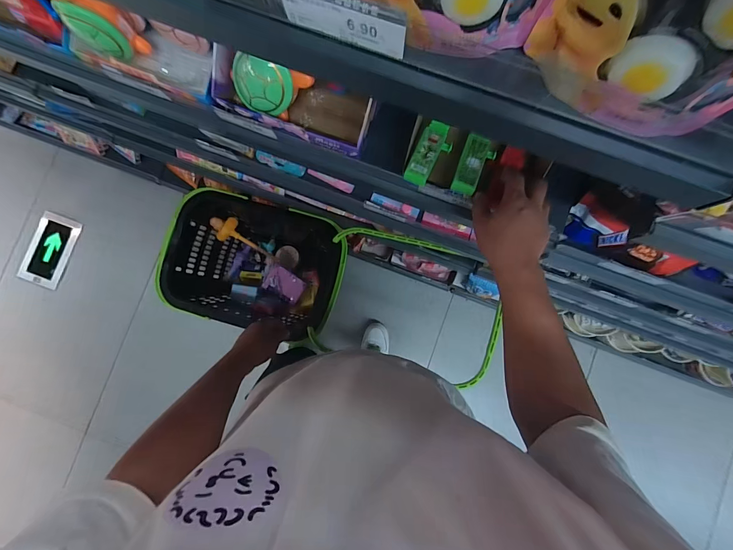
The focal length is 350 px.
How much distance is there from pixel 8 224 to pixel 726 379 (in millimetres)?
2574

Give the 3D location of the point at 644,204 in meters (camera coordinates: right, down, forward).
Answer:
(0.304, -0.077, 0.379)

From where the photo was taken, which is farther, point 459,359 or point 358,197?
point 459,359

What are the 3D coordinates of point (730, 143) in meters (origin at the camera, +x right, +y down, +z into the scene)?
(0.286, -0.103, 0.273)

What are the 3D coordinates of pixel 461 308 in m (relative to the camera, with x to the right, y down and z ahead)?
(0.361, 0.127, 1.324)

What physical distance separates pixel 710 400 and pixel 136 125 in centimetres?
195.2

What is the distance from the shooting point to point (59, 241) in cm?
141.2

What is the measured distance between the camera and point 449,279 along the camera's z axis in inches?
46.75

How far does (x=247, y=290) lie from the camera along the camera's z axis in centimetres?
115.9

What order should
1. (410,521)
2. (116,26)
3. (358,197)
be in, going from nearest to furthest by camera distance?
1. (410,521)
2. (116,26)
3. (358,197)

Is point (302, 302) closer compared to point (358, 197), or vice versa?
point (358, 197)

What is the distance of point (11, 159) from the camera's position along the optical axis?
1.398 m

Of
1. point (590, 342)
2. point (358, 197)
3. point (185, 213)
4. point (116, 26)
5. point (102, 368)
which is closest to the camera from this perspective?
point (116, 26)

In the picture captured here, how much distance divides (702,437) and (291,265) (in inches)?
62.35

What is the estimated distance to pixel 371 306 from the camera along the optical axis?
1.402 m

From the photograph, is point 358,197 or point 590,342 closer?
point 358,197

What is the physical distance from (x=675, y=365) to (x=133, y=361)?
1935 mm

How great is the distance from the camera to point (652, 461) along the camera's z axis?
1310mm

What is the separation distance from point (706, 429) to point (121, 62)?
1.896 metres

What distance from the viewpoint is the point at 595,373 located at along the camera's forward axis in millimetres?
1305

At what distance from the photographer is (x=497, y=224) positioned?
427mm

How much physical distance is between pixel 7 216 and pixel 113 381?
0.813 metres

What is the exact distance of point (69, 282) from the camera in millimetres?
1415
